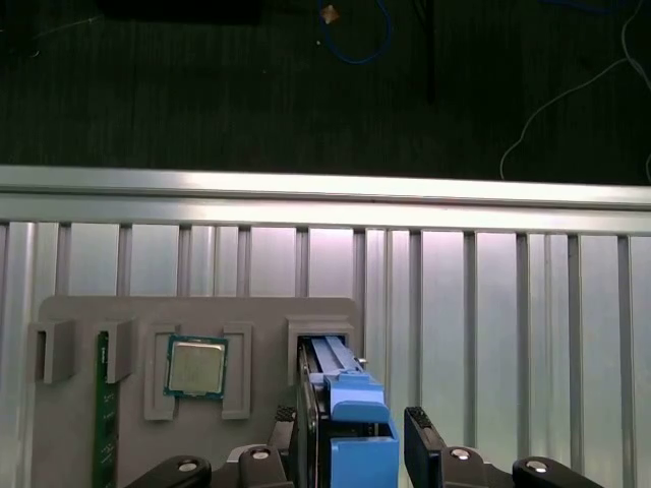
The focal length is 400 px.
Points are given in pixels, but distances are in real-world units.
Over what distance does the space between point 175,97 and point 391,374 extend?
1.054 m

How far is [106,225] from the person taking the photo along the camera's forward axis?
265 millimetres

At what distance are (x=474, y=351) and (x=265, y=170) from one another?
2.942 ft

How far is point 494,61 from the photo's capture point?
1.162m

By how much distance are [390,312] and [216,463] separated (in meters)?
0.150

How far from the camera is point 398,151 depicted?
3.662ft

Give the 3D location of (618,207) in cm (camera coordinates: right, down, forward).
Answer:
(21.9, -3.0, 29.8)

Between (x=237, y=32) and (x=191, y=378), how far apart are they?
43.65 inches

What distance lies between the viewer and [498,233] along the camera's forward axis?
0.948ft

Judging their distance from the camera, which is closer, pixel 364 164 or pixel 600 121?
pixel 364 164

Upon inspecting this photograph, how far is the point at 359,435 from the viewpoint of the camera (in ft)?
0.402

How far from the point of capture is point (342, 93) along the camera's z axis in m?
1.117

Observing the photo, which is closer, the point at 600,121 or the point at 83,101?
the point at 83,101

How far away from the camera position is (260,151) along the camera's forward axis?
109.2cm

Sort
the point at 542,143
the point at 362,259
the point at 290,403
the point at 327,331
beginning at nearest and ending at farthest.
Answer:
the point at 327,331 → the point at 290,403 → the point at 362,259 → the point at 542,143

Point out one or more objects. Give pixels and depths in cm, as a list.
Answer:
- processor chip (195, 367): 24.7 cm
- green memory stick (100, 408): 23.1 cm
- disk (351, 394): 12.3 cm

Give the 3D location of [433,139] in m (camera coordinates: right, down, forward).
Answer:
(0.303, -0.305, 1.127)

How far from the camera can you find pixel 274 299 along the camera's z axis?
0.872 feet
